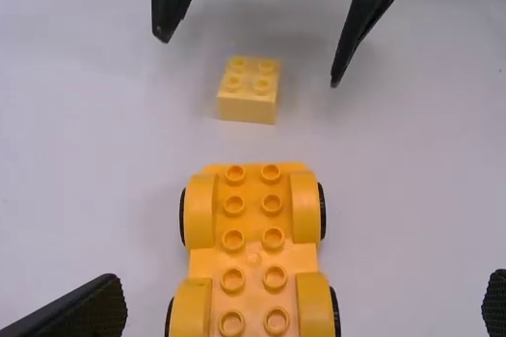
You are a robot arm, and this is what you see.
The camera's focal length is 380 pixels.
- Which horizontal and vertical shift centers the end effector on the pale yellow studded block @ 250,85?
- 3.1 centimetres to the left; 1.5 centimetres up
- The pale yellow studded block @ 250,85 — how far ahead of the fingertips along the approach axis?
- 14.1 centimetres
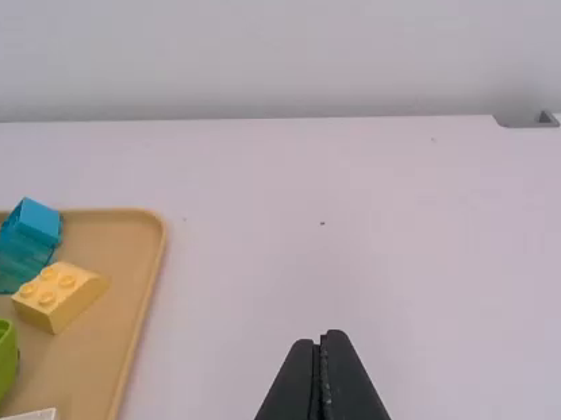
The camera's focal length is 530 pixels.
- Which horizontal and vertical shift centers the end effector on the tan rectangular tray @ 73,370?
- 14.1 centimetres to the left; 16.1 centimetres down
- The tan rectangular tray — how far ahead of the fingertips along the approach axis?
- 14.9 centimetres
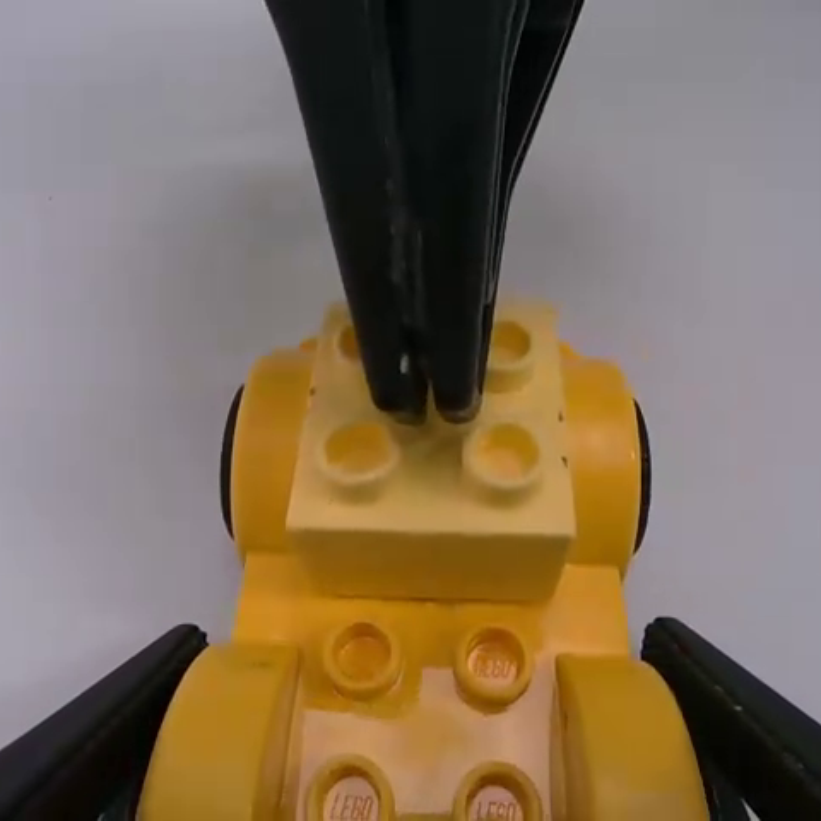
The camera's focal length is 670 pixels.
- Which horizontal and vertical shift centers the end effector on the yellow block @ 433,512?
- 0.1 centimetres to the right; 3.1 centimetres up
